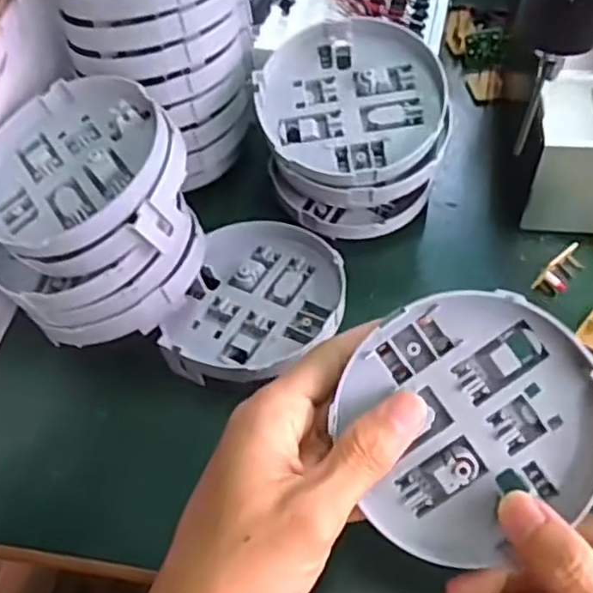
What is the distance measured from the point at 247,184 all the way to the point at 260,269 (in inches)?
3.32

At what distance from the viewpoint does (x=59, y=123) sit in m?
0.369

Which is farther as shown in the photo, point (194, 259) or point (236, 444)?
point (194, 259)

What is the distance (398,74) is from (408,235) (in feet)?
0.343

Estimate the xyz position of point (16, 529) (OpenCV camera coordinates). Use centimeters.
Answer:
(-15.8, 13.1, 38.9)

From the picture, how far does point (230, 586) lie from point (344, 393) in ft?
0.267

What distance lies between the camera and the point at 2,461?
0.389 m

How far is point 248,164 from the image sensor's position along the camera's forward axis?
456 millimetres

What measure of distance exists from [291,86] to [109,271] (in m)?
0.153

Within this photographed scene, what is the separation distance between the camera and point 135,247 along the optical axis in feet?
1.075

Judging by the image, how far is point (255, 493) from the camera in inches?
9.56

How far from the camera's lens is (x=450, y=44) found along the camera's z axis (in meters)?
0.521

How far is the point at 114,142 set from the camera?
0.348 metres

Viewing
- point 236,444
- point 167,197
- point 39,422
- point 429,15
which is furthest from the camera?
point 429,15

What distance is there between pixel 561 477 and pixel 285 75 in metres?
0.260

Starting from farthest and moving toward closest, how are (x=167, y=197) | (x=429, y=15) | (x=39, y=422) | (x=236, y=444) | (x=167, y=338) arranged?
(x=429, y=15)
(x=39, y=422)
(x=167, y=338)
(x=167, y=197)
(x=236, y=444)

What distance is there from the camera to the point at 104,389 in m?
0.432

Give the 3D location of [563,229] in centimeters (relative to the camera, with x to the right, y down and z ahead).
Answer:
(16.5, -4.2, 41.0)

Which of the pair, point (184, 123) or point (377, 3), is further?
point (377, 3)

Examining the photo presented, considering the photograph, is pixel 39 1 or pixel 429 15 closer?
pixel 39 1

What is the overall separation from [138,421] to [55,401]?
55 millimetres

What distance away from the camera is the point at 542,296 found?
1.292 feet

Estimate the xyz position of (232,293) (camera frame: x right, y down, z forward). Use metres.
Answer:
(-0.037, -0.003, 0.392)
